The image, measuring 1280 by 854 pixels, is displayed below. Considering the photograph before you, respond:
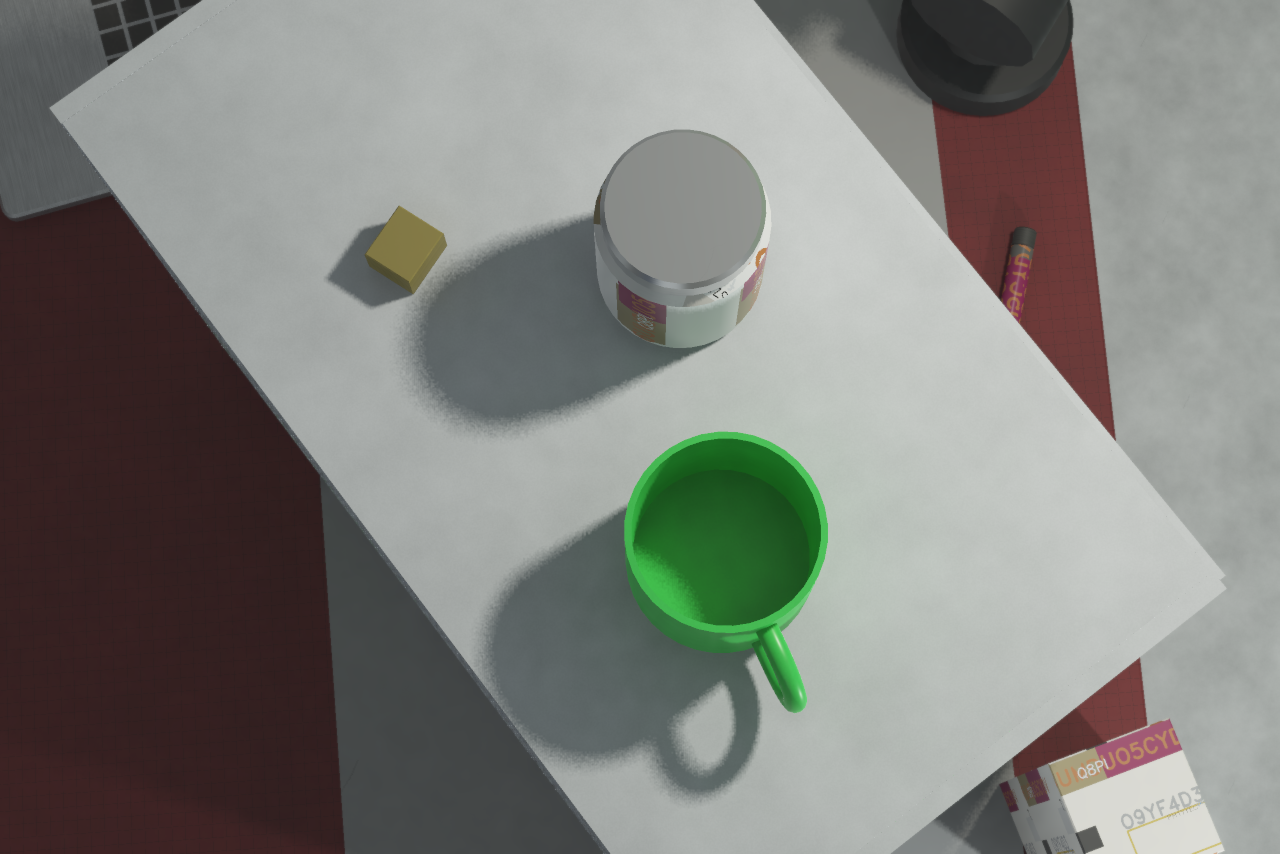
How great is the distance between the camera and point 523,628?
3.587ft

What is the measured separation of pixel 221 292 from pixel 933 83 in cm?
65.3

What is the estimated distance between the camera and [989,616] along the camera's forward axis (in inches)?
43.06

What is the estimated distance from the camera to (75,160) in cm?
163.3

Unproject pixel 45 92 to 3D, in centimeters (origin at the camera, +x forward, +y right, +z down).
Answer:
(164.2, -40.1, -22.6)

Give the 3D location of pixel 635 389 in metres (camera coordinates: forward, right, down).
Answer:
(1.115, -0.002, -0.017)

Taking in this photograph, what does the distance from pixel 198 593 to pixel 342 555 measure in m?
0.10

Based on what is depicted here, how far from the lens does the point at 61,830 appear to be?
1555 millimetres

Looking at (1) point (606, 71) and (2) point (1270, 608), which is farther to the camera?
(2) point (1270, 608)

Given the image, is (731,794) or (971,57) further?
(971,57)

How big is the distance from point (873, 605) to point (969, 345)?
0.423 ft

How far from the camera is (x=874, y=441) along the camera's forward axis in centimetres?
111.0

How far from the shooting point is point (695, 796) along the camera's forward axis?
3.537ft

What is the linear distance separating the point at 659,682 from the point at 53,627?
62.9 cm

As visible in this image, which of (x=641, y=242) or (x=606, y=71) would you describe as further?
(x=606, y=71)

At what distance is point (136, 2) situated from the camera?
1.65 metres

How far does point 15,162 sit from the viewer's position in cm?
163.3
